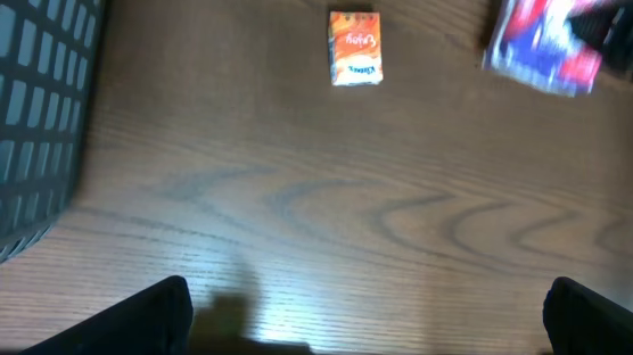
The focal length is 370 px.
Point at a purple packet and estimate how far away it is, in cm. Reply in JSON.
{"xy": [537, 52], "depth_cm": 44.0}
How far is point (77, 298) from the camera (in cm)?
35.7
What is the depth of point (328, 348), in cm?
42.0
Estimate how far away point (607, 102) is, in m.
0.516
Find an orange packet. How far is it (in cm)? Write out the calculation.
Position in the image: (355, 51)
Edge pixels: (355, 13), (355, 84)
Span in pixels = 84 - 13 = 71 px
True span ≈ 7.6 cm
Depth = focal length * true span / span in pixels = 370 * 7.6 / 71 = 39.6 cm
